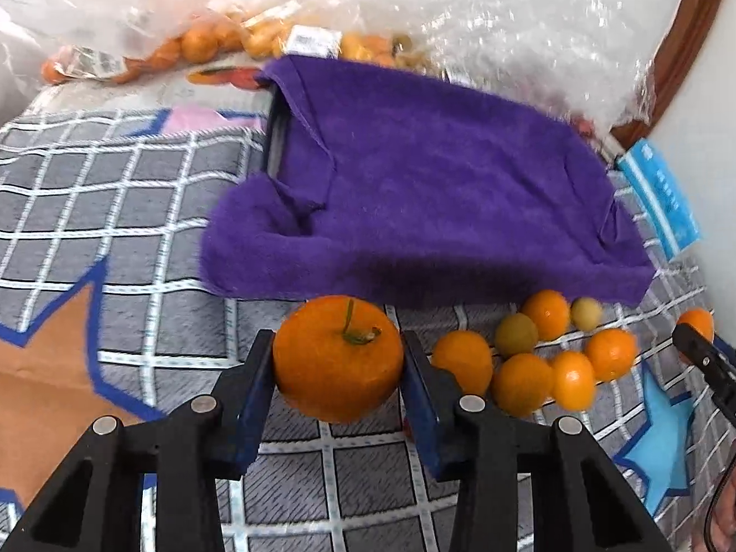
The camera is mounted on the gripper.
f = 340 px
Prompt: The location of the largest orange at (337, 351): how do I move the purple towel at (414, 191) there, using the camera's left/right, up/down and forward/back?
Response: left 54 mm, down 70 mm and back 138 mm

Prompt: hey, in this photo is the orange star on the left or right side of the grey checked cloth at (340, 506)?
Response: left

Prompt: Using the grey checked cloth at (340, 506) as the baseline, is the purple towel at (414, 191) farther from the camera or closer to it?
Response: farther

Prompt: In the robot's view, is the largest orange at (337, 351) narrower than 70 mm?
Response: yes

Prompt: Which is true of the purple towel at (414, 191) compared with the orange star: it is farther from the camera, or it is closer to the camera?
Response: farther

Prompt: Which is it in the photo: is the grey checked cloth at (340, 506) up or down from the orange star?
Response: down

